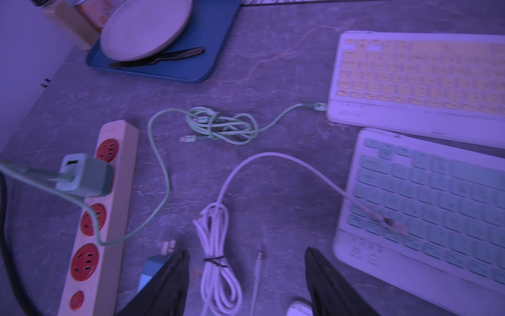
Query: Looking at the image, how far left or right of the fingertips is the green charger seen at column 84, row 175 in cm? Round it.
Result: 18 to the left
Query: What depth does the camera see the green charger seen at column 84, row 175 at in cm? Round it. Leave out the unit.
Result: 20
